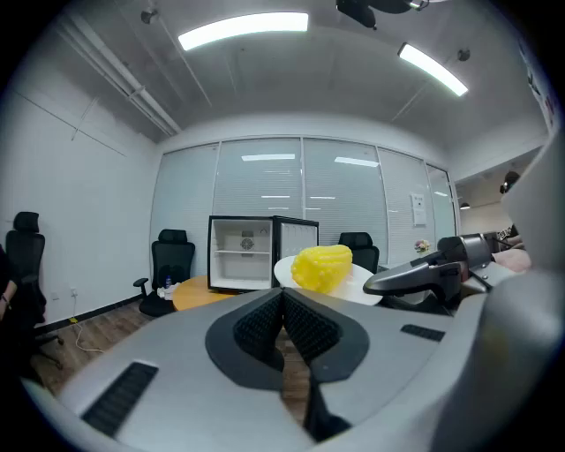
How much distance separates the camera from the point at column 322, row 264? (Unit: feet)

0.5 feet

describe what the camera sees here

A fisheye view past a gripper into an office-like room with a small open fridge-like box, tables, black office chairs, a robot arm and a crinkly object near the gripper tips.

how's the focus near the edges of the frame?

Blurry, especially lower right

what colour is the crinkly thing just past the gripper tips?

It's yellow.

